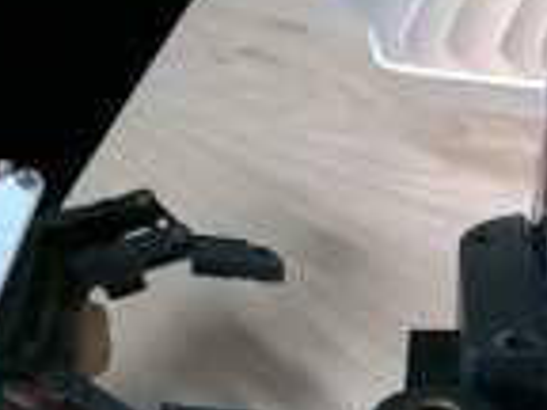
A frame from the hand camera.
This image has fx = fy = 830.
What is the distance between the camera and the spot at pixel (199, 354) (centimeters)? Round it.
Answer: 47 centimeters
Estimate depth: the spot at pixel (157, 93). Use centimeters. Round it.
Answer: 64 centimeters
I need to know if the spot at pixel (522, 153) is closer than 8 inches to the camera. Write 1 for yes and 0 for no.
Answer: 0
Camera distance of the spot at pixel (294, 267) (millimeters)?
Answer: 441 millimeters
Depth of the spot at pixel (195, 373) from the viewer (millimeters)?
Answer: 463 millimeters
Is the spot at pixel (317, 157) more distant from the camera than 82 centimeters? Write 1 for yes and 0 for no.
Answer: 0
